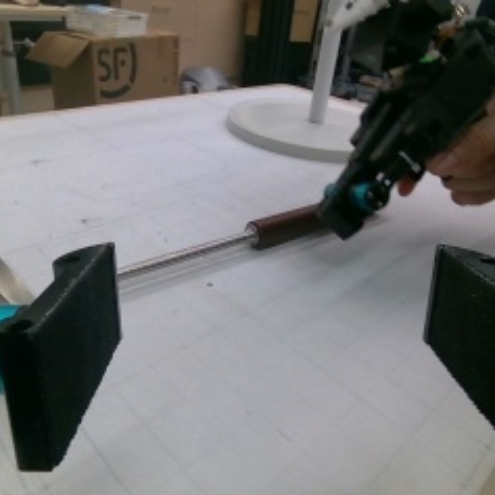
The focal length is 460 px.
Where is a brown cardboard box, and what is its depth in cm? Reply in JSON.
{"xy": [107, 69], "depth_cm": 175.0}
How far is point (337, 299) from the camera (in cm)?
25.8
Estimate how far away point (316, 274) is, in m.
0.277
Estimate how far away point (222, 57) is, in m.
3.104
